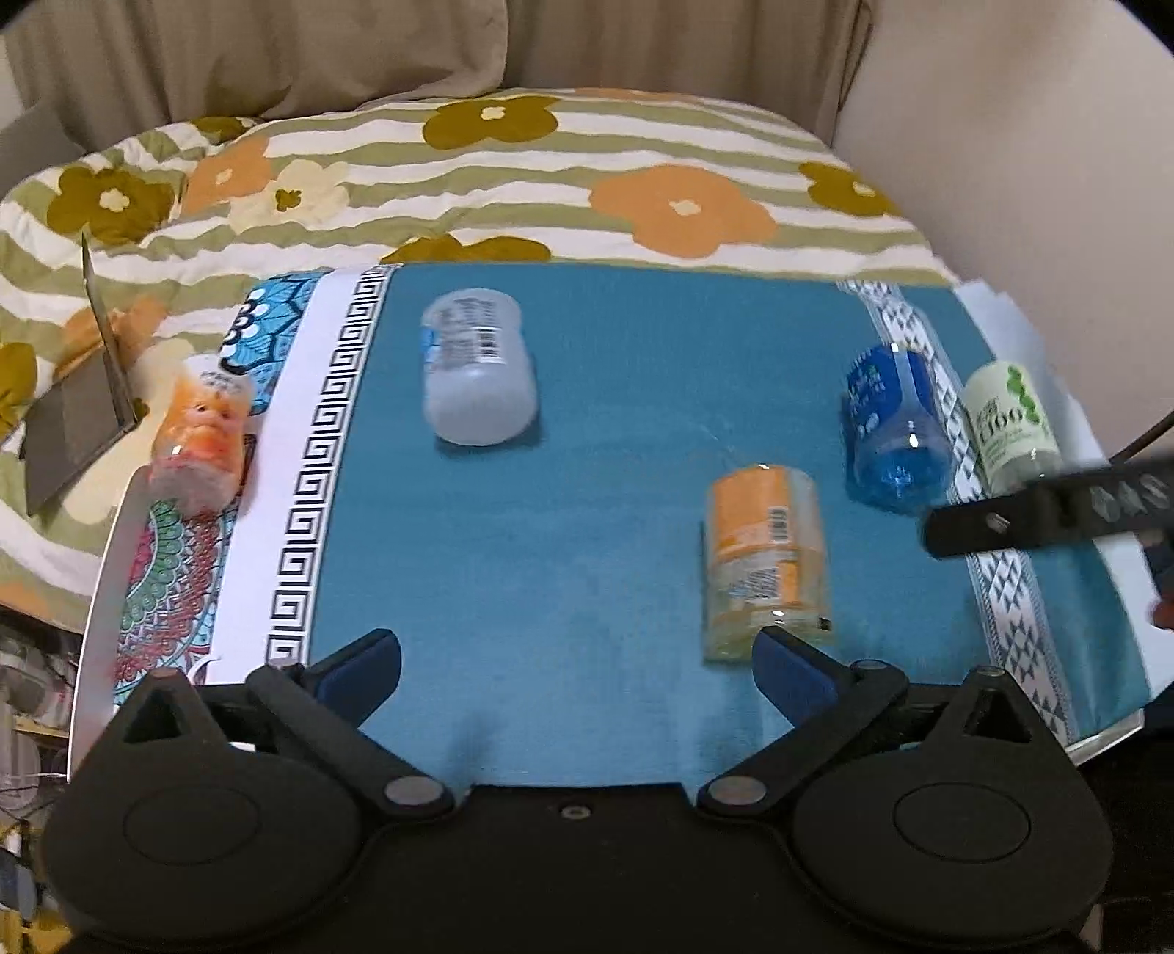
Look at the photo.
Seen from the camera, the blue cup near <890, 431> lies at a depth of 27 cm.
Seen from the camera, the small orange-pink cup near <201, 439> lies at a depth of 24 cm.
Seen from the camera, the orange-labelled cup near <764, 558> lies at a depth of 22 cm.
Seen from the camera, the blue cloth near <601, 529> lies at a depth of 29 cm.
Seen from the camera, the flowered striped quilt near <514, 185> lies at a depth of 76 cm.
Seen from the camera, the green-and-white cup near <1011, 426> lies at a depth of 28 cm.
